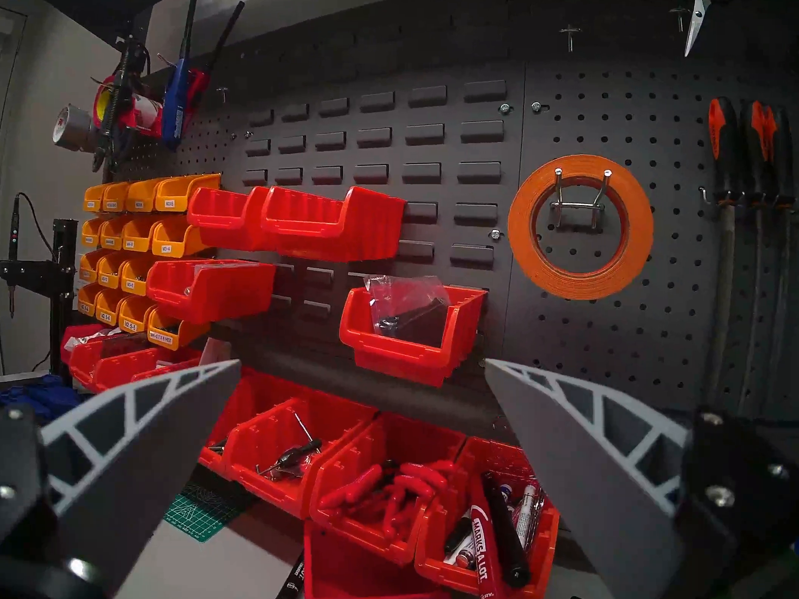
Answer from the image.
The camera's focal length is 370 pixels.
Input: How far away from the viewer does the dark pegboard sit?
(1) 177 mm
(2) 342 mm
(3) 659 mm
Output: (2)
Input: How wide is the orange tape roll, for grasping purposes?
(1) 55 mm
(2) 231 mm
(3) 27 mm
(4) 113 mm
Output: (4)
